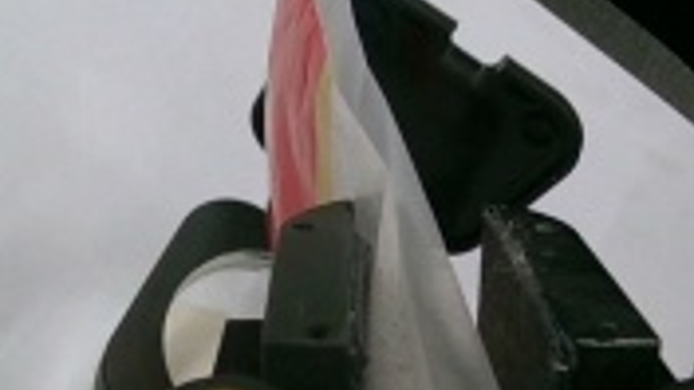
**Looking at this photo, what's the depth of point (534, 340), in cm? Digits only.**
8.5

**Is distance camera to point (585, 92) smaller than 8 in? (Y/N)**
N.

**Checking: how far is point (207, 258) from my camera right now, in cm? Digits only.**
23.0

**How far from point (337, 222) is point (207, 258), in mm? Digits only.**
128

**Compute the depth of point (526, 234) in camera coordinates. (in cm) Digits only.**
10.5

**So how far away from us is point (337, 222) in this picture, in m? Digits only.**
0.108

